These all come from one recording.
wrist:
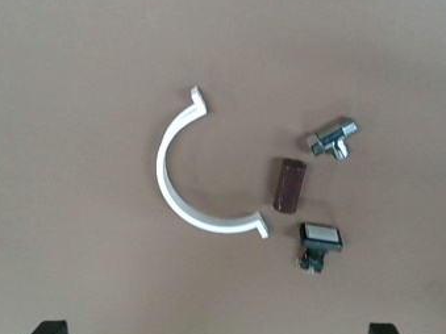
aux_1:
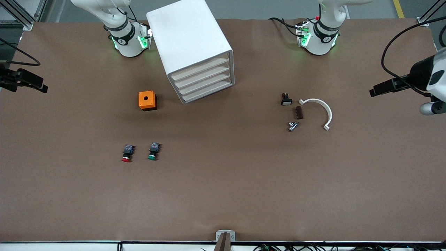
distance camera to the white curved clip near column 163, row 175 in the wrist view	60.5cm.
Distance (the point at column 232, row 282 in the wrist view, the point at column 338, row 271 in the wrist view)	14.1cm.
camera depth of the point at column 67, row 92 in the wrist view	58.1cm.
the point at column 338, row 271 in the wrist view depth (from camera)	66.7cm.
